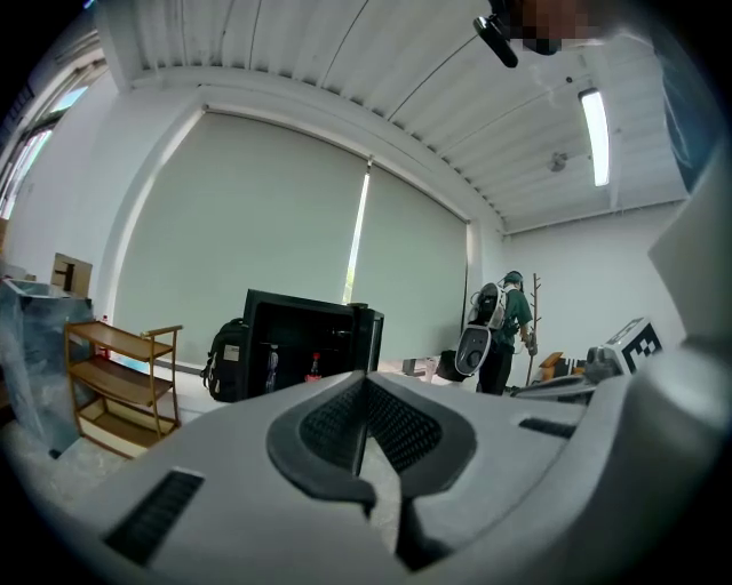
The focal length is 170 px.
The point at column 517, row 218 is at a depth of 2.46 m.
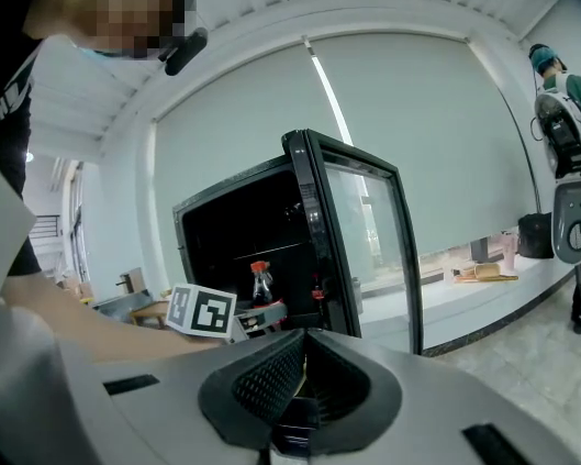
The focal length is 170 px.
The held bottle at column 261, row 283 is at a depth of 0.32 m.
